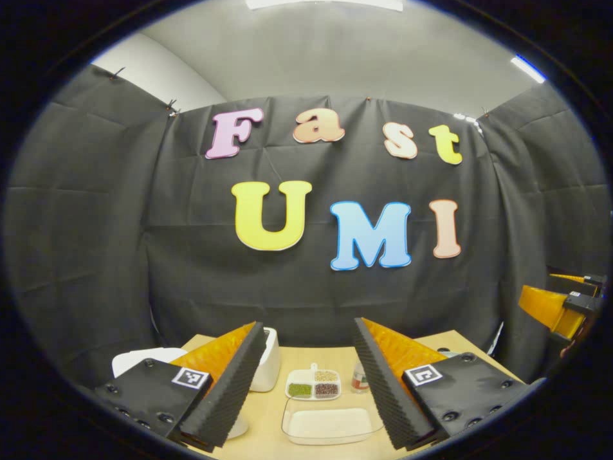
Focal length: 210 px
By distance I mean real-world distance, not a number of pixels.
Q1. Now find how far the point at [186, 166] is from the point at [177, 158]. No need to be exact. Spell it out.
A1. ten centimetres

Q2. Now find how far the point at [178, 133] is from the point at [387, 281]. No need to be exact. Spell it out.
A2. one hundred forty-eight centimetres

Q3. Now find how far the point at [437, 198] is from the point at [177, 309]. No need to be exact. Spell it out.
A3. one hundred fifty-one centimetres

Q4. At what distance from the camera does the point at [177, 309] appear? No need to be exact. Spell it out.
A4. eighty-seven centimetres

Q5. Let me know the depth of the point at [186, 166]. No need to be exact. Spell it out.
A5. ninety-two centimetres

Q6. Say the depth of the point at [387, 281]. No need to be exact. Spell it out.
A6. eighty-six centimetres

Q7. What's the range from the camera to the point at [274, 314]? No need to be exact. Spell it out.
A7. eighty-seven centimetres

